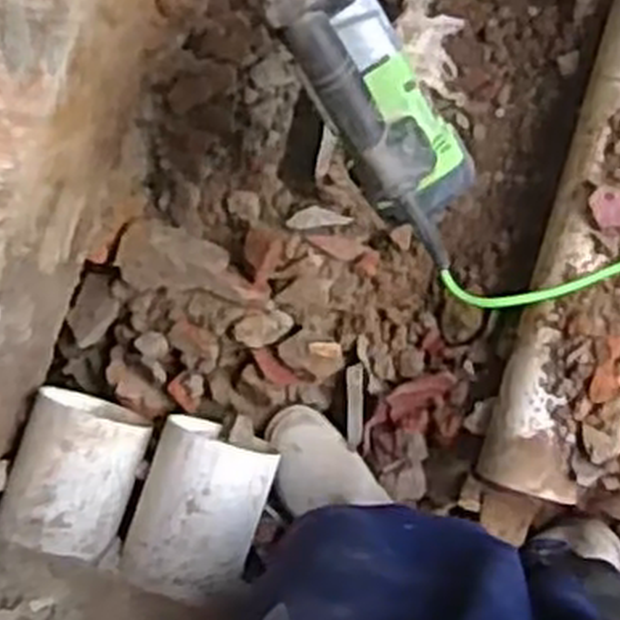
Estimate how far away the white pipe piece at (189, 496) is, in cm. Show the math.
Edge pixels: (219, 424), (163, 594)
Physical span ≈ 21.0 cm
Apparent span = sqrt((219 - 163)^2 + (594 - 424)^2) = 179 px
Focal length ≈ 1070 px
Distance = focal length * physical span / apparent span = 1070 * 21.0 / 179 = 125.5 cm
